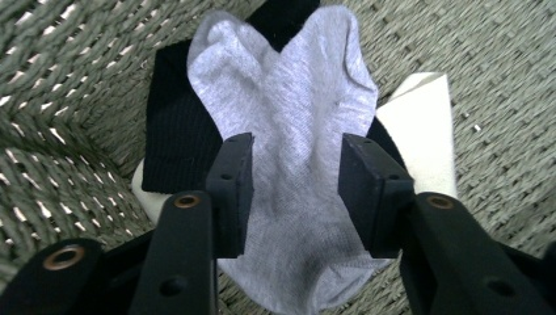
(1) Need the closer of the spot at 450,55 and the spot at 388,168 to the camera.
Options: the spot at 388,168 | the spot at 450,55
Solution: the spot at 388,168
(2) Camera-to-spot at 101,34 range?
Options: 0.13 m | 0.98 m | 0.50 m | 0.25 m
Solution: 0.13 m
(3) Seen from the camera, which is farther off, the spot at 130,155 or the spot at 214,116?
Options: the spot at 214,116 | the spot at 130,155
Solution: the spot at 130,155
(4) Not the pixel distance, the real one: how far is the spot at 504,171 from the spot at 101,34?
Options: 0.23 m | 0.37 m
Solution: 0.23 m
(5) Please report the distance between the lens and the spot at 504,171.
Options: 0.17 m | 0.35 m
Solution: 0.17 m
